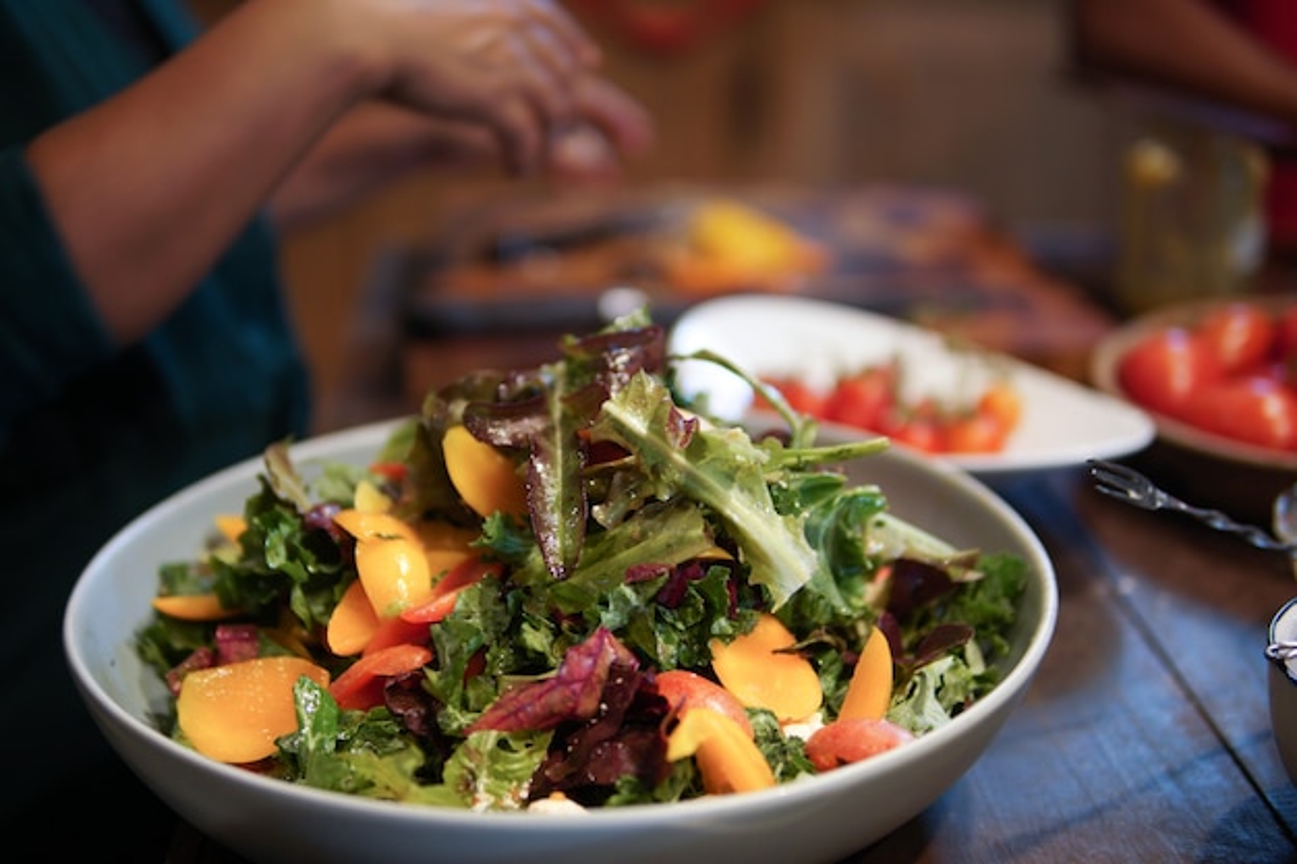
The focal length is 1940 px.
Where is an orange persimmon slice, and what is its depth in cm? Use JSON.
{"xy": [243, 707], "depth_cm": 56.9}
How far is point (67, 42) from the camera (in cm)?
79.7
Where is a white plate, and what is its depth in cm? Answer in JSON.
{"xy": [927, 371], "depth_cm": 88.5}
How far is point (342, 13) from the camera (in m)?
0.726
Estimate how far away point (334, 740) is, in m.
0.552
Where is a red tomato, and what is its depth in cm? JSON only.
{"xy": [852, 740], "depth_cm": 54.3}
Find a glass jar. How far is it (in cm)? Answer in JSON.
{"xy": [1188, 216], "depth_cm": 100.3}
